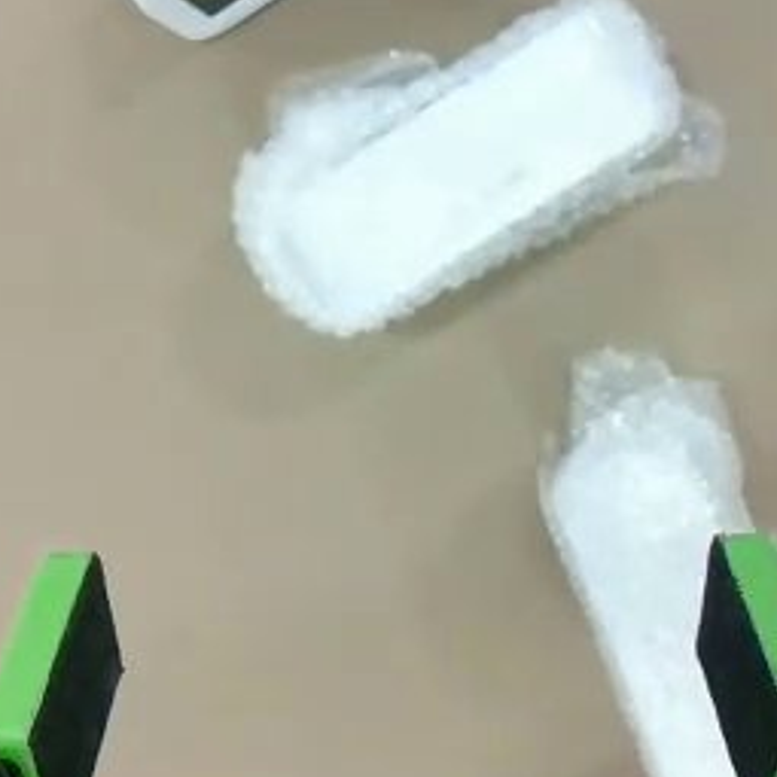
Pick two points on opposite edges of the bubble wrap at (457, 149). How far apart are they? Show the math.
Real span ≈ 15.4 cm
Opposite edges: (245, 247), (666, 54)
Span in the image = √((666 - 245)² + (247 - 54)²) = 463 px
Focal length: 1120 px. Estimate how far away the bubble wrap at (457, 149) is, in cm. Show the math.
Distance from the camera = focal length · real span / span in the image = 1120 · 15.4 / 463 = 37.3 cm
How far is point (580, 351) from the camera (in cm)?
42.5
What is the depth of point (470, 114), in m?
0.355
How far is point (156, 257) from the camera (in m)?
0.470
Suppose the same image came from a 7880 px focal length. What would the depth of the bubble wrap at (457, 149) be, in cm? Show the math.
Distance from the camera = focal length · real span / span in the image = 7880 · 15.4 / 463 = 262.1 cm
